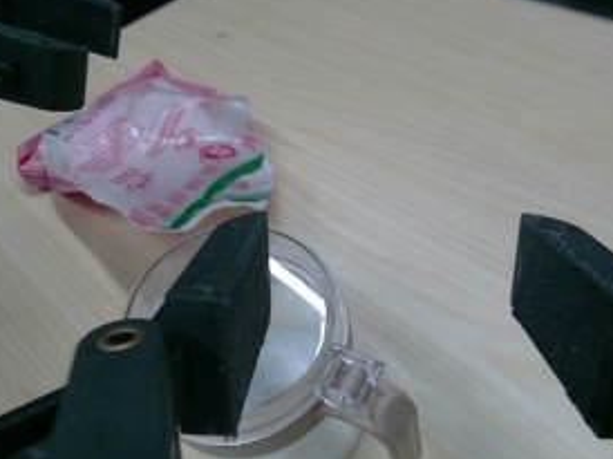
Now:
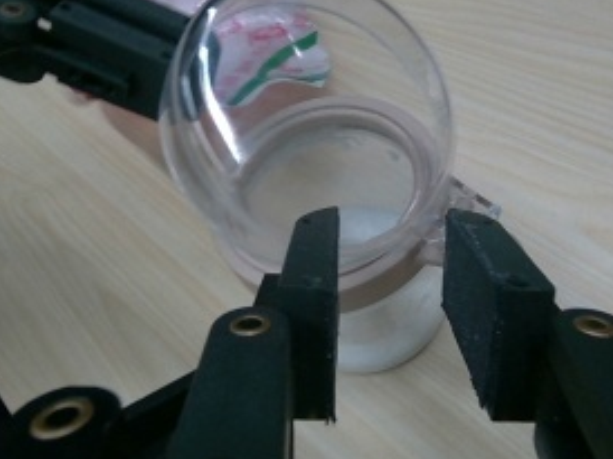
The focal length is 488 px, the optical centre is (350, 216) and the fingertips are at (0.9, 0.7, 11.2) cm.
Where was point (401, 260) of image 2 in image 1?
[305, 414]
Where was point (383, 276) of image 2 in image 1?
[289, 426]
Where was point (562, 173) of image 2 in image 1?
[475, 301]
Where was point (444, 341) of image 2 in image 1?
out of view
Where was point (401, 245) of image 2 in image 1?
[306, 402]
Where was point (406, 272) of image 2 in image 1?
[310, 422]
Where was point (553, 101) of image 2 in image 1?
[472, 231]
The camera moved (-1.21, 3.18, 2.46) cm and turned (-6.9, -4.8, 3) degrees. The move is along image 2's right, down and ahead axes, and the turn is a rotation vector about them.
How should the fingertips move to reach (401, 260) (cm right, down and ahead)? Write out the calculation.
Same point in image 1: (305, 414)
Lens distortion: small
With the camera's turn undone = (305, 414) rotated by (6.9, 4.8, -3) degrees = (355, 349)
Shift in y = 349 − 260 = 89 px
Pixels from centre = 349 − 216 = 133 px
Depth = (focal length × move down − pixels from centre × move ahead) / shift = (488 × 3.18 − 133 × 2.46) / 89 = (1551.84 − 327.18) / 89 = 1224.66 / 89 = 13.8 cm
Right of the camera = (x − centre x) × depth / focal length = (401 − 350) × 13.8 / 488 = 1.4 cm
Down from the camera = (y − centre y) × depth / focal length = (260 − 216) × 13.8 / 488 = 1.2 cm
From the fingertips = (right, down, depth) − fingertips = (1.4, 1.2, 13.8) − (0.9, 0.7, 11.2) = (0.5, 0.5, 2.6) cm
Would closing now pinch that exact spot? no
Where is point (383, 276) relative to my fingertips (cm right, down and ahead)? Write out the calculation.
Same point in image 1: (289, 426)
Lens distortion: small
With the camera's turn undone = (289, 426) rotated by (6.9, 4.8, -3) degrees = (341, 360)
Shift in y = 360 − 276 = 84 px
Pixels from centre = 360 − 216 = 144 px
Depth = (focal length × move down − pixels from centre × move ahead) / shift = (488 × 3.18 − 144 × 2.46) / 84 = (1551.84 − 354.24) / 84 = 1197.6 / 84 = 14.3 cm
Right of the camera = (x − centre x) × depth / focal length = (383 − 350) × 14.3 / 488 = 1.0 cm
Down from the camera = (y − centre y) × depth / focal length = (276 − 216) × 14.3 / 488 = 1.8 cm
From the fingertips = (right, down, depth) − fingertips = (1.0, 1.8, 14.3) − (0.9, 0.7, 11.2) = (0.1, 1.1, 3.1) cm
Would closing now pinch that exact spot? no
